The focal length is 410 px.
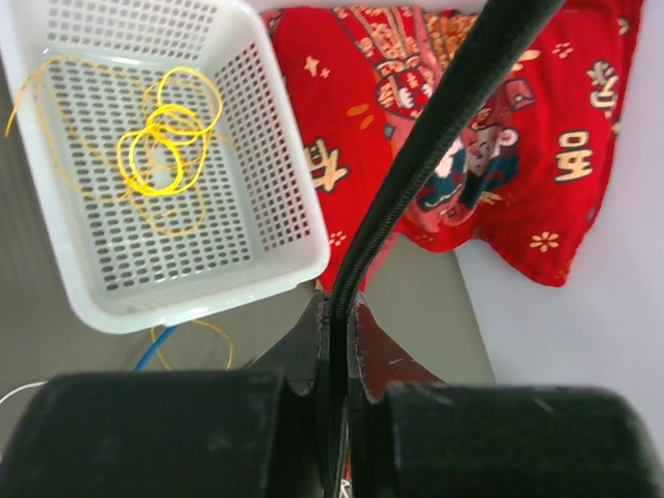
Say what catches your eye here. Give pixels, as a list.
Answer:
- coiled yellow cable [156, 145]

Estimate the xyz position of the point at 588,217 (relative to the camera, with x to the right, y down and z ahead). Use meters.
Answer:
(0.419, -0.054, 0.668)

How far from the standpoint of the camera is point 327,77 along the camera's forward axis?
527 mm

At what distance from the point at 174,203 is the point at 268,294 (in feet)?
0.540

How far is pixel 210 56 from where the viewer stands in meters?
0.519

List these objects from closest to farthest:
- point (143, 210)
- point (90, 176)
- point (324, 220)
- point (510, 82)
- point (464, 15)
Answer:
point (90, 176), point (143, 210), point (324, 220), point (510, 82), point (464, 15)

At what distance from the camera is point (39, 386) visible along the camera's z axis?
35.7 centimetres

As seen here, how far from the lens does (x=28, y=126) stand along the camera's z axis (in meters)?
0.308

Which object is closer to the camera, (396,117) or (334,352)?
(334,352)

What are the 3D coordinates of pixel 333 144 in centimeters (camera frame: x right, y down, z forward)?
(-0.5, -13.6, 52.7)

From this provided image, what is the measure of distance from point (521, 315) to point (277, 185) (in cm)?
57.0

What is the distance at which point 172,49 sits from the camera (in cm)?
49.0

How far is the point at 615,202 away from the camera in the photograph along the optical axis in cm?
66.6

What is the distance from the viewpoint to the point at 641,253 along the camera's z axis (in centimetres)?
65.2

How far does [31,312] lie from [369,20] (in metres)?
0.538

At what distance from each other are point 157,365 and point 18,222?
0.623 feet

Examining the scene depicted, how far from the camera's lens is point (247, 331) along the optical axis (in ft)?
1.633

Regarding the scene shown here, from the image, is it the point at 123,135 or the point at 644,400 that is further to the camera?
the point at 644,400
